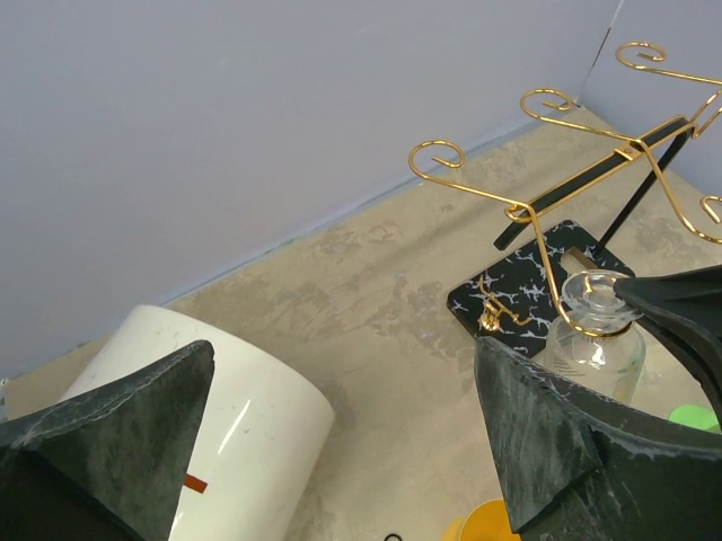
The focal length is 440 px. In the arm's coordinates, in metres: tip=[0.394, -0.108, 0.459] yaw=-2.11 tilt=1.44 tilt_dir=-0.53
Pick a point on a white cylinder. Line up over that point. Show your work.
White cylinder: pixel (266, 422)
Spot straight below the gripper: (365, 509)
Offset right in the picture ≈ -0.074 m
Offset up in the picture ≈ 0.037 m
Picture right, in the arm's axes = (cos(yaw), sin(yaw)) = (cos(-2.11), sin(-2.11)) = (-0.513, -0.858)
Picture up, in the arm's axes = (-sin(yaw), cos(yaw)) = (0.858, -0.513)
Move = offset right × picture right + offset up × picture up = -0.074 × (-0.513, -0.858) + 0.037 × (0.858, -0.513) = (0.070, 0.045) m
Goal = tip + move = (0.394, -0.108) + (0.070, 0.045) = (0.464, -0.063) m
Distance to move = √(0.070² + 0.045²) = 0.083 m
Already lined up (within 0.02 m)? 0.083 ≥ 0.02, so no
